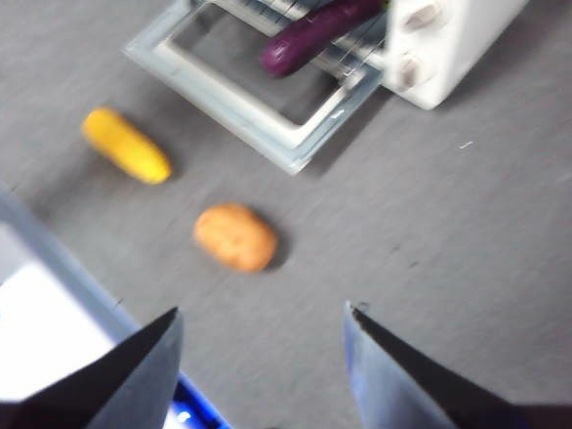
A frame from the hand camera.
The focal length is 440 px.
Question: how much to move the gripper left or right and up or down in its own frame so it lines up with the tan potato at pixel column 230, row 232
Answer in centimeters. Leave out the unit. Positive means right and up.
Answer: (-4, -9)

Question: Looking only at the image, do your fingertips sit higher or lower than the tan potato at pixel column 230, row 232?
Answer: lower

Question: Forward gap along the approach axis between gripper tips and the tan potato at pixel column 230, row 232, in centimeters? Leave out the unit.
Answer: 31

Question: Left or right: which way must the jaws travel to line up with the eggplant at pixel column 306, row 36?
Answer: right

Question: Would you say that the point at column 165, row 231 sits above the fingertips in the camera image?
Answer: yes

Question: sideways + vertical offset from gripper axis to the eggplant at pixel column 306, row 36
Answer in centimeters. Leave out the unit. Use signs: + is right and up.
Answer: (4, 10)

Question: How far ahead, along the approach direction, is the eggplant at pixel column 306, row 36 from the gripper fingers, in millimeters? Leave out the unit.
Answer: 364

